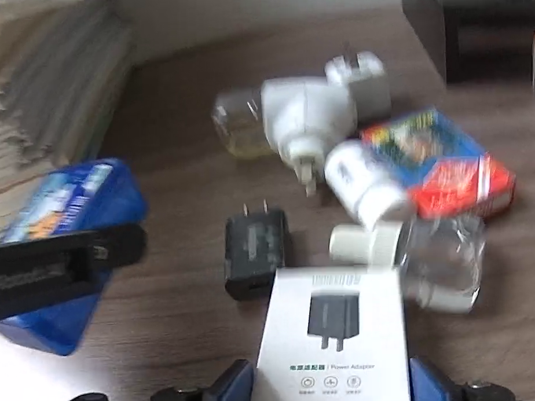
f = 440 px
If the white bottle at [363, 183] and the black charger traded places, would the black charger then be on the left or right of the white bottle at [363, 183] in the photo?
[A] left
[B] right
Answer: [B]
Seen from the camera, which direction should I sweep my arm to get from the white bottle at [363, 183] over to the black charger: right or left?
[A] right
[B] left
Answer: [B]
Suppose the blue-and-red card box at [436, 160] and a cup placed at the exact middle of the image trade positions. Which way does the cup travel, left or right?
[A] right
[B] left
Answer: [A]
